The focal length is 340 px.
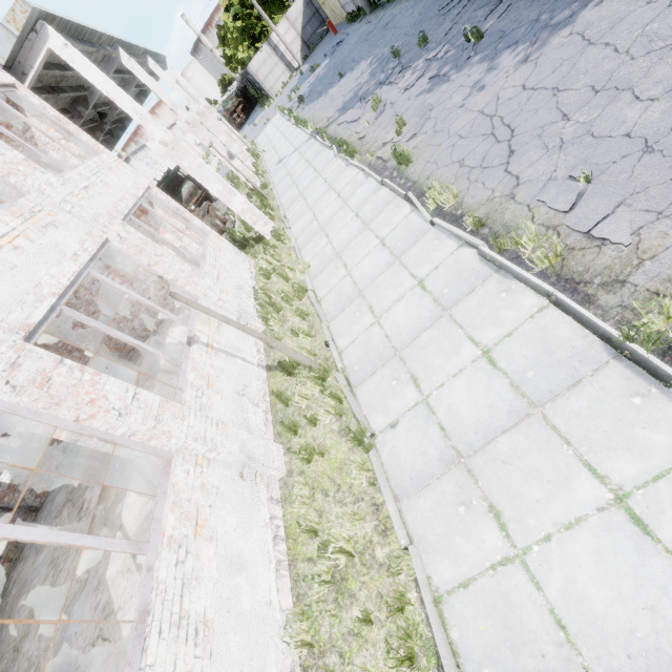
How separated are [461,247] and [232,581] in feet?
19.2

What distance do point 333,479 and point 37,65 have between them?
12.9 metres

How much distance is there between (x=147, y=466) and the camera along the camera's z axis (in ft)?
23.1

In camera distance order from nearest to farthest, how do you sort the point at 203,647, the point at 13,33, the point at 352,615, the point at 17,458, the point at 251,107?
the point at 203,647 → the point at 352,615 → the point at 13,33 → the point at 17,458 → the point at 251,107

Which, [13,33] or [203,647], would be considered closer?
[203,647]

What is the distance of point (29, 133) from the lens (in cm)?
920

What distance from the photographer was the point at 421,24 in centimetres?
1320

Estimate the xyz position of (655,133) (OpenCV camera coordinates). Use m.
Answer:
(4.11, -2.60, 4.32)

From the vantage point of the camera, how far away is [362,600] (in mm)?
3914

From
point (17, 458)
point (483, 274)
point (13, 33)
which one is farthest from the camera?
point (17, 458)

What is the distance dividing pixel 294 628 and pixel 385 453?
230 cm

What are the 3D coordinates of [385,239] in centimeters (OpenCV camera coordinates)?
(110, -212, 742)

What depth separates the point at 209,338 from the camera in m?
7.28

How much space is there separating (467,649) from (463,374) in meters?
2.79

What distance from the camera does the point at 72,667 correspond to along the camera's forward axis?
5152 millimetres

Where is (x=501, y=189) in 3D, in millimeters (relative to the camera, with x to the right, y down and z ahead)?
(2824, -2502, 5738)

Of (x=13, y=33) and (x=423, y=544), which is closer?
(x=423, y=544)

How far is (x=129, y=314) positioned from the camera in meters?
12.9

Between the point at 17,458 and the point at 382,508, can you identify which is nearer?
the point at 382,508

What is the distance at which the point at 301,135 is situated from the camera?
60.3 ft

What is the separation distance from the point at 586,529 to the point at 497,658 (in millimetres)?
1355

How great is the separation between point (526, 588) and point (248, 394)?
212 inches

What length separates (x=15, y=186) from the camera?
618 cm
